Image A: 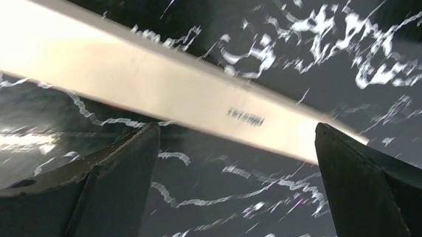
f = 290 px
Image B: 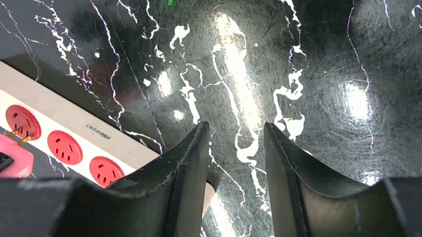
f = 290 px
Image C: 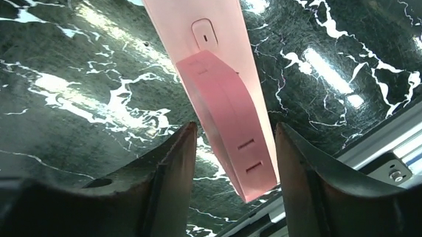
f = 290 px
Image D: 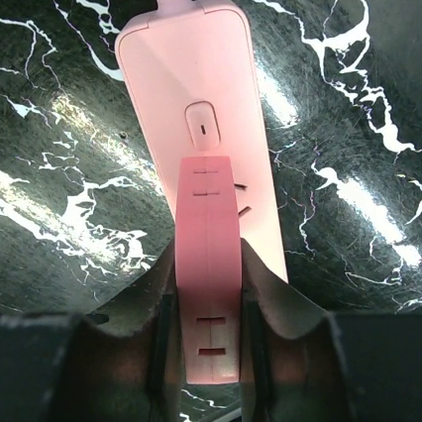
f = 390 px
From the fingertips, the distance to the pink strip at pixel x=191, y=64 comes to 7 cm.
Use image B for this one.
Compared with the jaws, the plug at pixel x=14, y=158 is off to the left.
